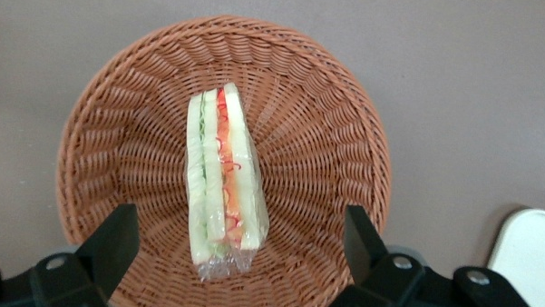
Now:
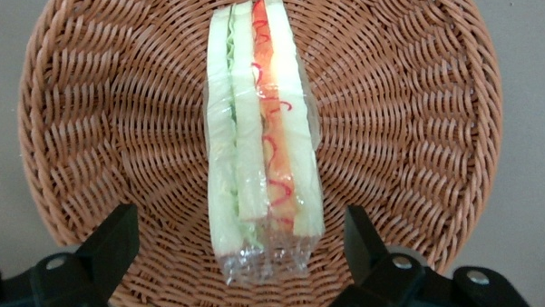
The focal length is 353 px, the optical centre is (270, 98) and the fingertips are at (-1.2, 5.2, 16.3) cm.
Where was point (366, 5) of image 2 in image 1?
[298, 85]
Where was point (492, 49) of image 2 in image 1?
[378, 118]
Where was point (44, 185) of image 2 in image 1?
[74, 228]
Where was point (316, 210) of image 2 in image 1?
[255, 233]
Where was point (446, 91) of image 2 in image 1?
[355, 143]
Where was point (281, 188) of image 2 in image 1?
[233, 220]
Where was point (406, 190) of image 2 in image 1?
[337, 215]
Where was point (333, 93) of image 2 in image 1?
[278, 148]
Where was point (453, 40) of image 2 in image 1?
[353, 111]
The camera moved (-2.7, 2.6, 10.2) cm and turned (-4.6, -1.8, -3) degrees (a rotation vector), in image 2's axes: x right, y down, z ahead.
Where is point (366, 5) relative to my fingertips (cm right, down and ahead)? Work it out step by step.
Same point in image 1: (298, 85)
Lens distortion: small
With the camera's turn undone = (298, 85) rotated by (4.6, 1.8, 3) degrees = (311, 58)
Shift in x = 311 - 366 = -55 px
Pixels from centre = 311 - 270 = 41 px
Depth = (focal length * move right - pixels from centre * move ahead) / shift = (353 * (-2.7) - 41 * 10.2) / (-55) = (-953.1 - 418.2) / (-55) = -1371.3 / (-55) = 24.9 cm
Right of the camera = (x - centre x) * depth / focal length = (366 - 270) * 24.9 / 353 = 6.8 cm
Down from the camera = (y - centre y) * depth / focal length = (5 - 98) * 24.9 / 353 = -6.6 cm
From the fingertips = (right, down, depth) - fingertips = (6.8, -6.6, 24.9) - (-1.2, 5.2, 16.3) = (8.0, -11.8, 8.6) cm
Would closing now pinch that exact spot? no
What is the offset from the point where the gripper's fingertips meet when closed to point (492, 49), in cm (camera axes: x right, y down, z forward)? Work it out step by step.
Same point in image 1: (378, 118)
Lens distortion: small
With the camera's turn undone = (378, 118) rotated by (4.6, 1.8, 3) degrees = (390, 96)
Shift in x = 390 - 492 = -102 px
Pixels from centre = 390 - 270 = 120 px
Depth = (focal length * move right - pixels from centre * move ahead) / shift = (353 * (-2.7) - 120 * 10.2) / (-102) = (-953.1 - 1224) / (-102) = -2177.1 / (-102) = 21.3 cm
Right of the camera: about 13.6 cm
Down from the camera: about -3.0 cm
From the fingertips = (right, down, depth) - fingertips = (13.6, -3.0, 21.3) - (-1.2, 5.2, 16.3) = (14.8, -8.2, 5.0) cm
Would closing now pinch that exact spot? no
